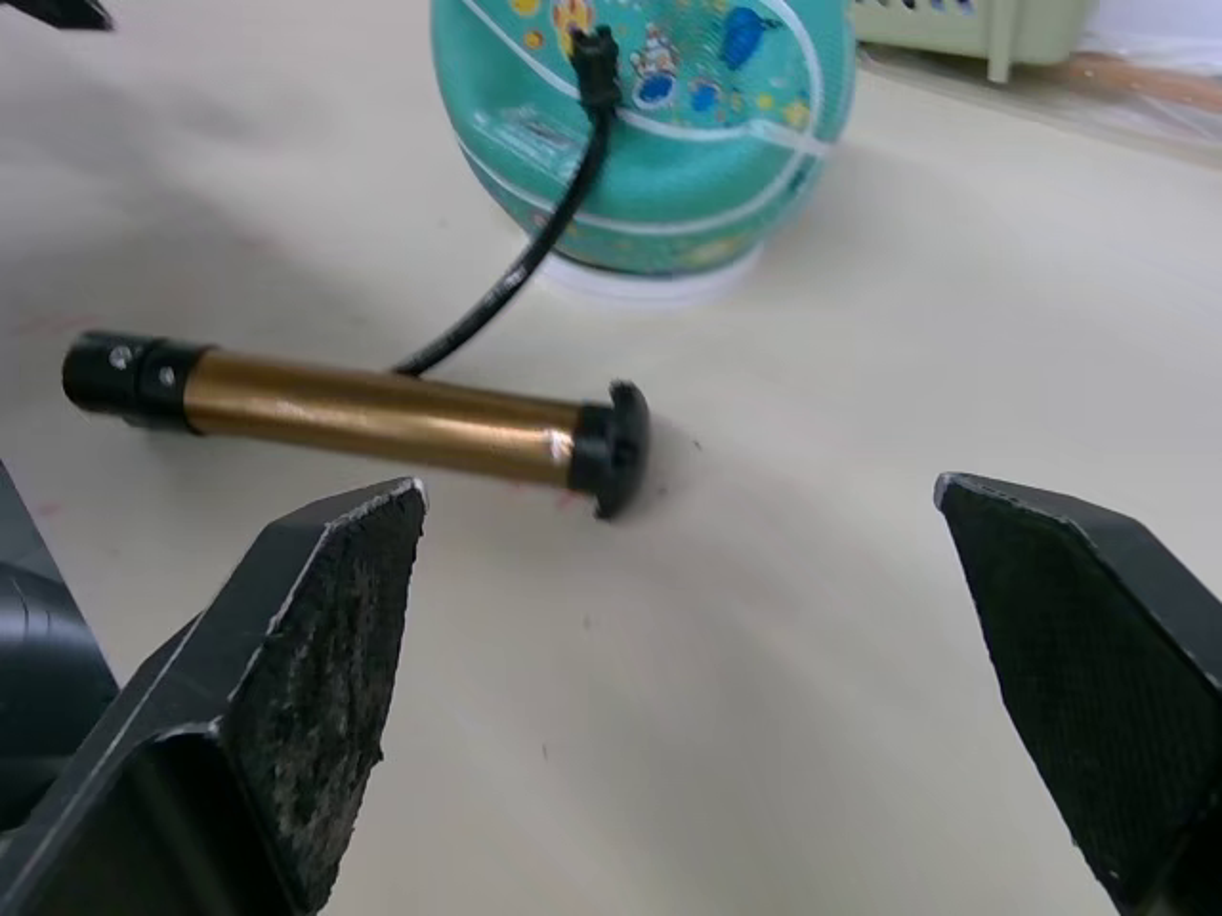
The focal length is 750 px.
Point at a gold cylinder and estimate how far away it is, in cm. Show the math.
Position in the image: (413, 420)
Edges: (185, 387), (571, 445)
Apparent span = √((571 − 185)² + (445 − 387)²) = 390 px
Physical span ≈ 13.0 cm
Distance from the camera = focal length × physical span ÷ apparent span = 750 × 13.0 ÷ 390 = 25.0 cm
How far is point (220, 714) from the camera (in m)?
0.055
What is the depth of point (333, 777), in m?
0.070
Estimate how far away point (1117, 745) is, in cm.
6.7
